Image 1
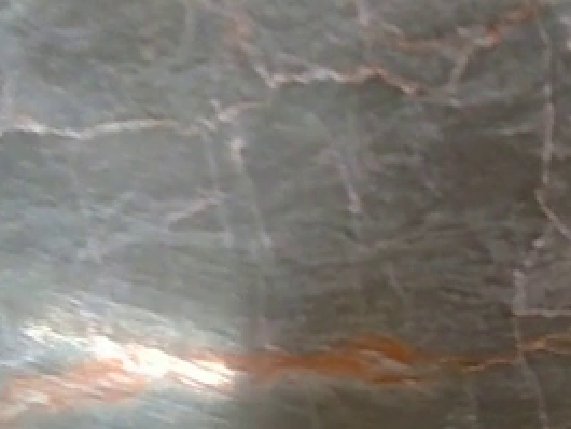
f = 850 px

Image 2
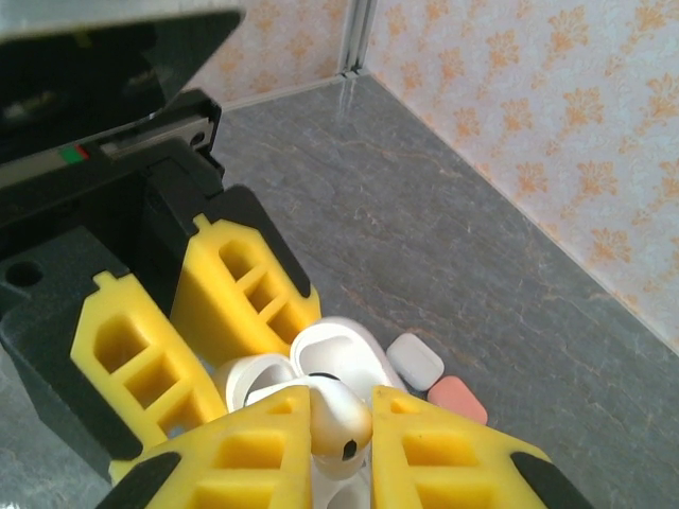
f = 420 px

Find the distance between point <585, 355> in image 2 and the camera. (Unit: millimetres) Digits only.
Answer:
495
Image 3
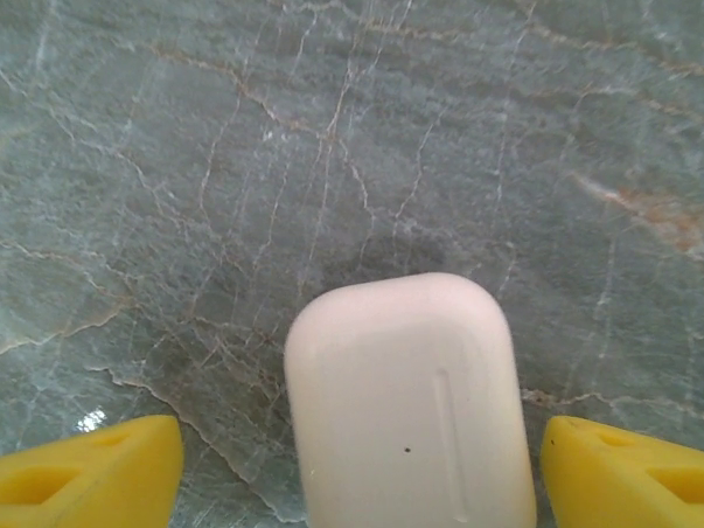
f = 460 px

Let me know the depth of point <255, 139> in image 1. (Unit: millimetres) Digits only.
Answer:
93
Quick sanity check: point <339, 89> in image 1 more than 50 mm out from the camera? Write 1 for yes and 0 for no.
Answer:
1
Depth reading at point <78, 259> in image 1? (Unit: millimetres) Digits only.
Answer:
102
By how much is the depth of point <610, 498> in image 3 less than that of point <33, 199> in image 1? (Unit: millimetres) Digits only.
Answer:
33
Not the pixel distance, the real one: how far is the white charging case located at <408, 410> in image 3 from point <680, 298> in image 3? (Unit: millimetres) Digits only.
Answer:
68
